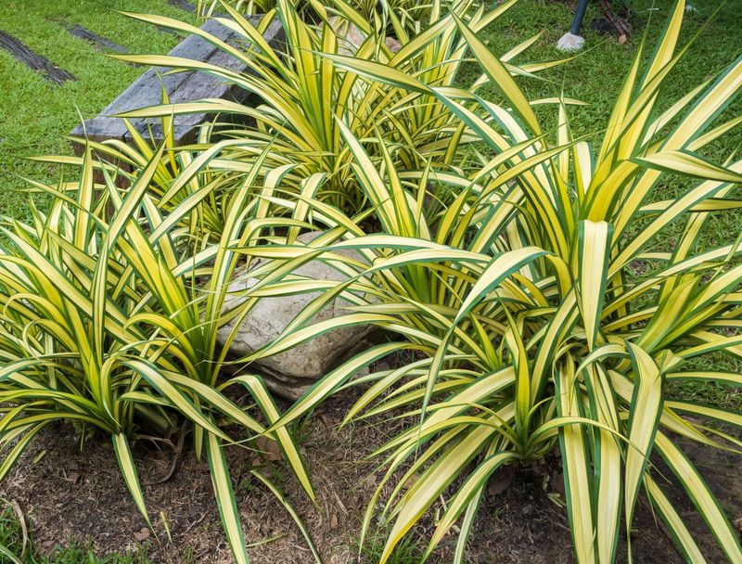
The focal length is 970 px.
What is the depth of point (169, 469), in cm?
268.7
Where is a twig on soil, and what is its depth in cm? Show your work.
Position in the image: (173, 462)
Edge pixels: (153, 485), (186, 427)
Size in pixels = √((186 - 153)² + (485 - 427)²) = 67 px
Physical size ≈ 18.5 cm
Depth = focal length · physical size / size in pixels = 970 · 18.5 / 67 = 267.8 cm
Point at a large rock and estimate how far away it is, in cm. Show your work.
Position in the image: (276, 319)
Edge pixels: (230, 356), (362, 260)
Size in pixels = √((362 - 230)² + (356 - 260)²) = 163 px
Physical size ≈ 46.8 cm
Depth = focal length · physical size / size in pixels = 970 · 46.8 / 163 = 278.5 cm
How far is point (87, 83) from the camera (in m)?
4.666
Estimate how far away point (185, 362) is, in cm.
262.9
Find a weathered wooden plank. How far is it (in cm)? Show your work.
Position in the image: (176, 89)
Edge pixels: (74, 135), (280, 24)
Size in pixels = √((280 - 74)² + (135 - 24)²) = 234 px
Physical size ≈ 89.1 cm
Depth = focal length · physical size / size in pixels = 970 · 89.1 / 234 = 369.3 cm
